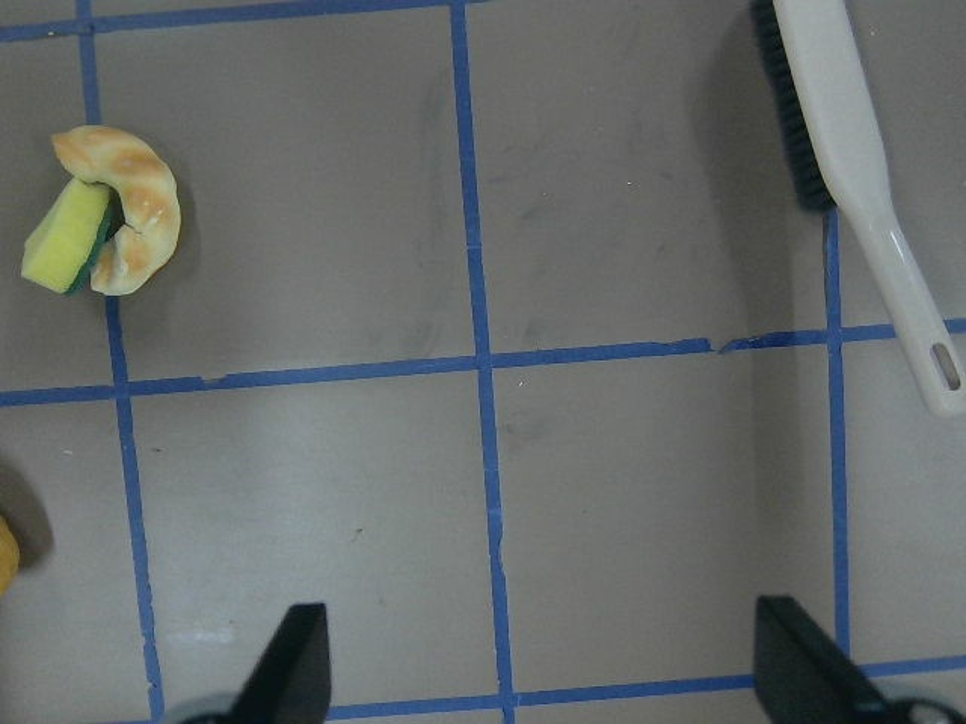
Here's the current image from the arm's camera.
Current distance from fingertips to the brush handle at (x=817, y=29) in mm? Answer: 394 mm
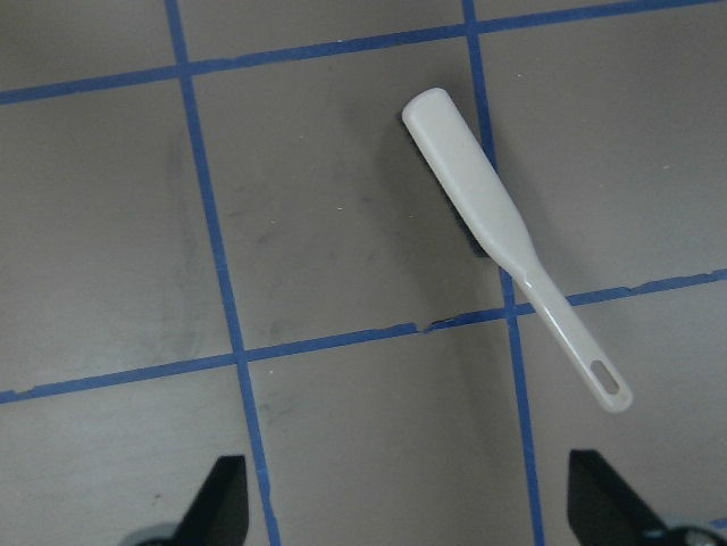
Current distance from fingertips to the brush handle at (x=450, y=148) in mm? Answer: 277 mm
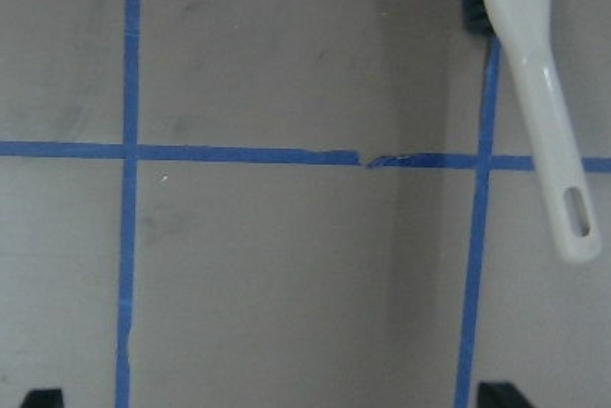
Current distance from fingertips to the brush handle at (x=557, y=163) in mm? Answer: 285 mm
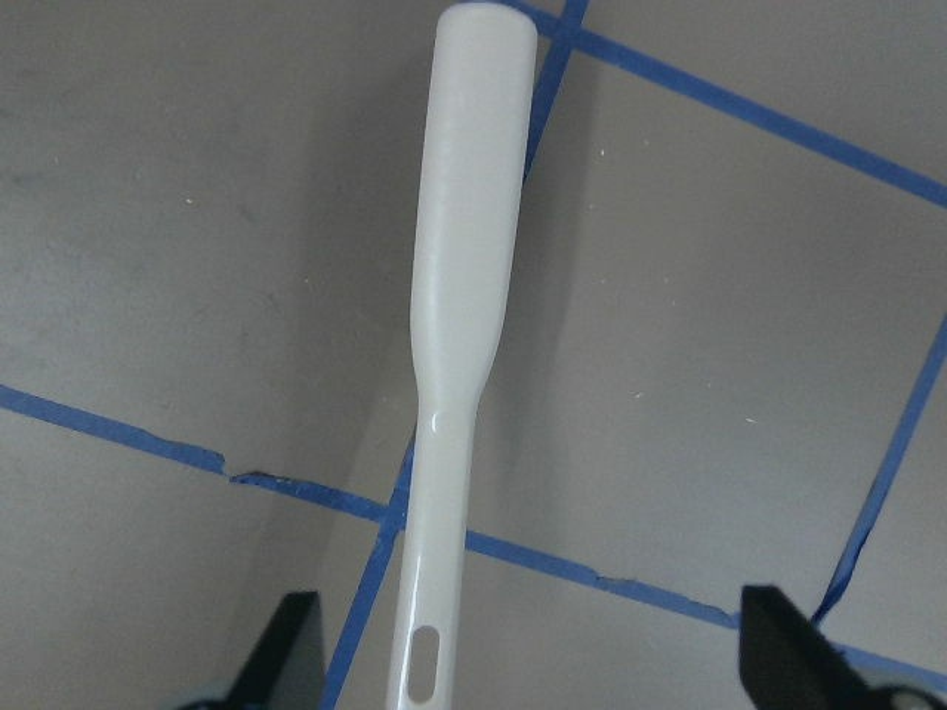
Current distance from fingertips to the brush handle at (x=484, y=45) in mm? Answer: 196 mm
